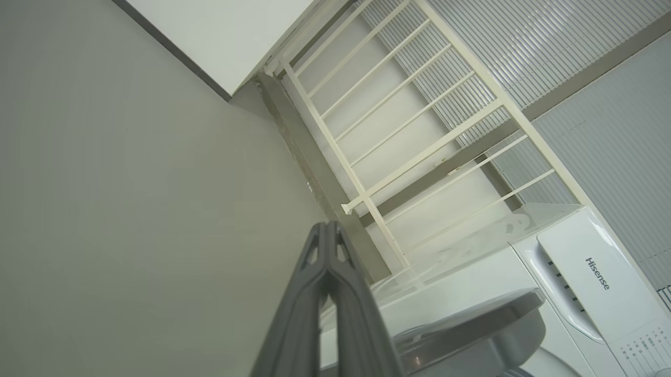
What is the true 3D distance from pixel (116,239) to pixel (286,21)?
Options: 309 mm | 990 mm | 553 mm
990 mm
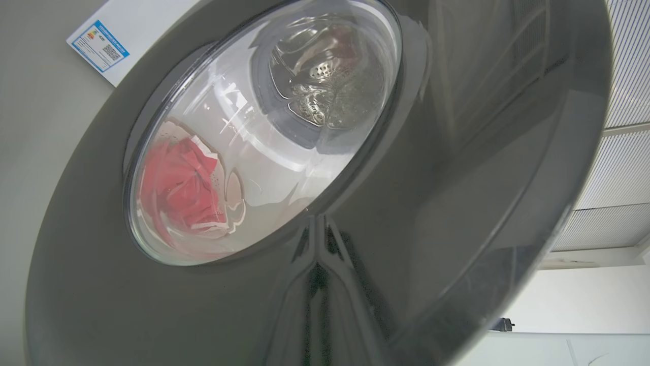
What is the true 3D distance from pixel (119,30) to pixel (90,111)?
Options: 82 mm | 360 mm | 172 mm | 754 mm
172 mm
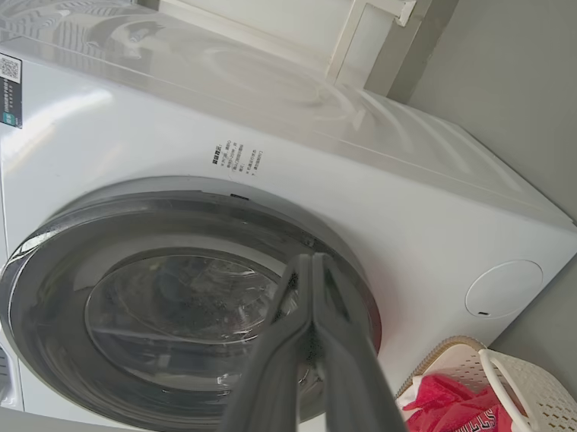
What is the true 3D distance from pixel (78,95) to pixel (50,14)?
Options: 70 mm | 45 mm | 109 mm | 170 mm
170 mm
